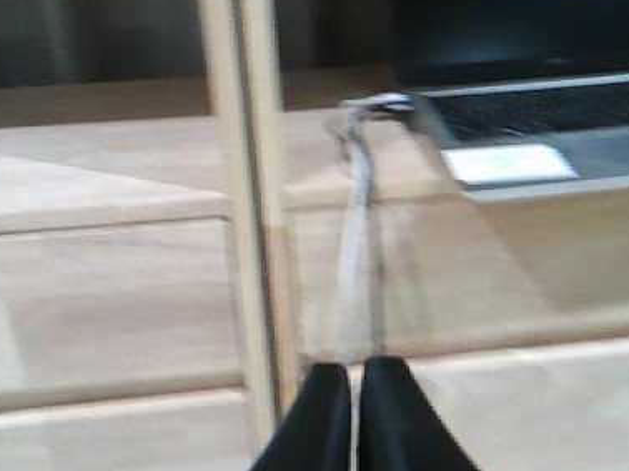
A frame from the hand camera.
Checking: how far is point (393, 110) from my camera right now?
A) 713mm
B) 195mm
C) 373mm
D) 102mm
A
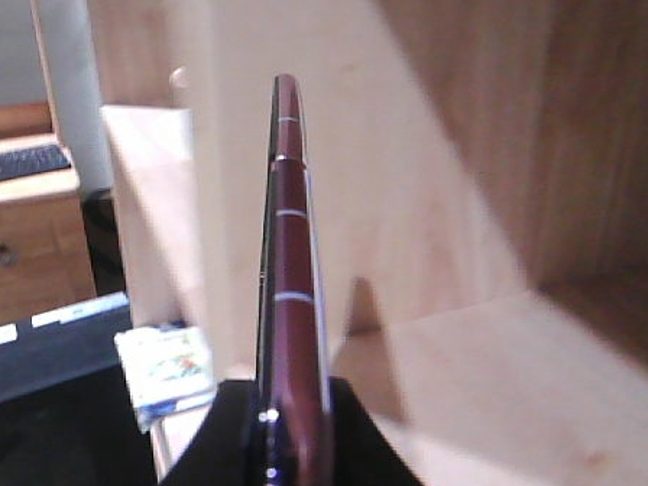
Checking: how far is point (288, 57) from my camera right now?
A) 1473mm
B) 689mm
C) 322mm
C
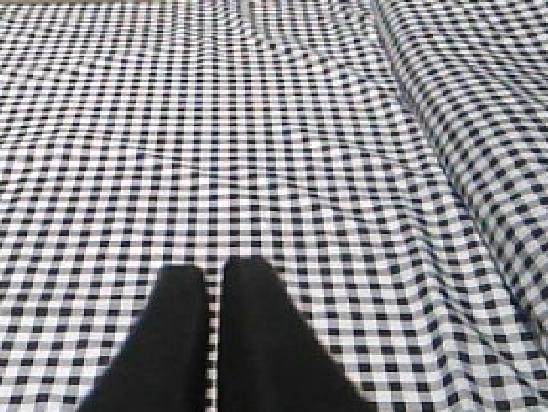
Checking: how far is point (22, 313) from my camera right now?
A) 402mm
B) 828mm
B
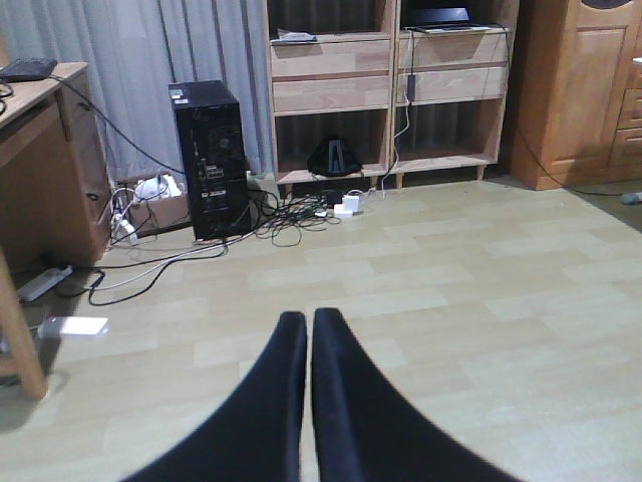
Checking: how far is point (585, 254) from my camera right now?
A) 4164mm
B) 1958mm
B
